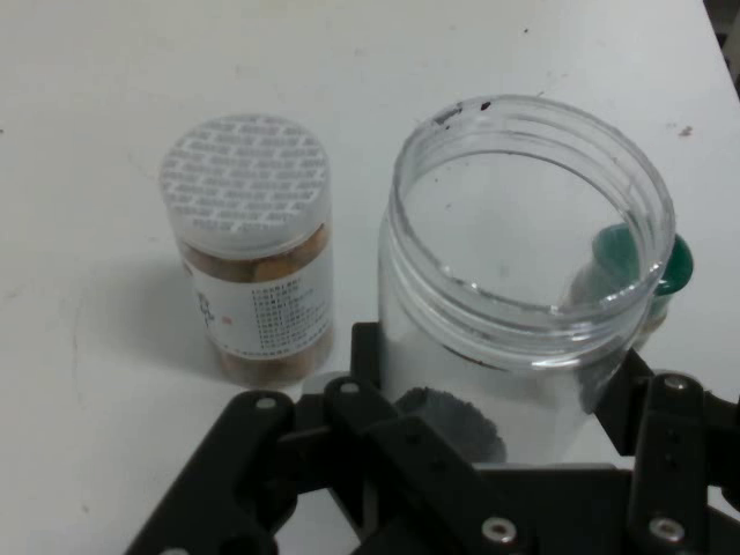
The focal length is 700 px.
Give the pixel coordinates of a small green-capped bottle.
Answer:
(671, 265)

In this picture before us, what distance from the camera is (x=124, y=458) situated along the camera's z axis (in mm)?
320

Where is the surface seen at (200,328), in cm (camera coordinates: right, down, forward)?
(-8.8, 2.7, 36.1)

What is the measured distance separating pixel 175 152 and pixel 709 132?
35.7cm

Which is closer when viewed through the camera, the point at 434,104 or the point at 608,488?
the point at 608,488

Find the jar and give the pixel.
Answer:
(532, 313)

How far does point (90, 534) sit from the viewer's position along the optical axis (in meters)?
0.299

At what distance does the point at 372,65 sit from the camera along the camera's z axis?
0.495 m

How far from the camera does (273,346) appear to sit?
31.1 cm

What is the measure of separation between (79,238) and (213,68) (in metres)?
0.163

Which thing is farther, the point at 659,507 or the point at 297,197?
the point at 297,197

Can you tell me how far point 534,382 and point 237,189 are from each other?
0.147m

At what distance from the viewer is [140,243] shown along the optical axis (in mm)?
393

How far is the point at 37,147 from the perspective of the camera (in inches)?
17.20

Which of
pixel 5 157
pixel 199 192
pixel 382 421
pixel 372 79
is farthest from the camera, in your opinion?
pixel 372 79

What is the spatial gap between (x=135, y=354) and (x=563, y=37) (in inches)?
14.87

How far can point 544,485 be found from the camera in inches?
4.53

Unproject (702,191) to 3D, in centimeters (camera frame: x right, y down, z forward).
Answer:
(20.2, -5.2, 43.0)

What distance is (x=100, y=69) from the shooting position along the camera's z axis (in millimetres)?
483
